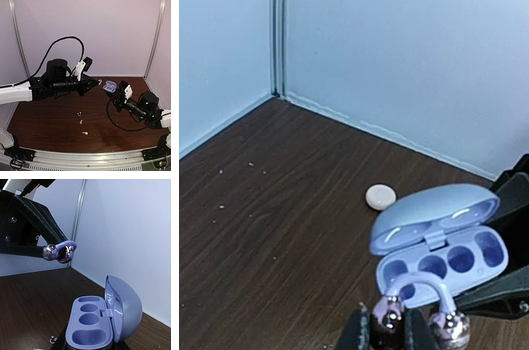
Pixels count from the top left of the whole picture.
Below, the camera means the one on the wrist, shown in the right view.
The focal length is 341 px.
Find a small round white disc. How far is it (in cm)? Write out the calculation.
Pixel: (380, 195)
Opposite edges: (368, 204), (390, 188)
Size in the image = √((390 − 368)² + (204 − 188)²) = 27 px
Actual size ≈ 4.7 cm
Distance = focal length × actual size ÷ size in the image = 341 × 4.7 ÷ 27 = 59.4 cm
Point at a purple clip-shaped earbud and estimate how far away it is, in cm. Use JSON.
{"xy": [444, 295], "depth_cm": 10.7}
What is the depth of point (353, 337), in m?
0.08
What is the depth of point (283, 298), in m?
0.40
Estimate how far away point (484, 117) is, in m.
0.66
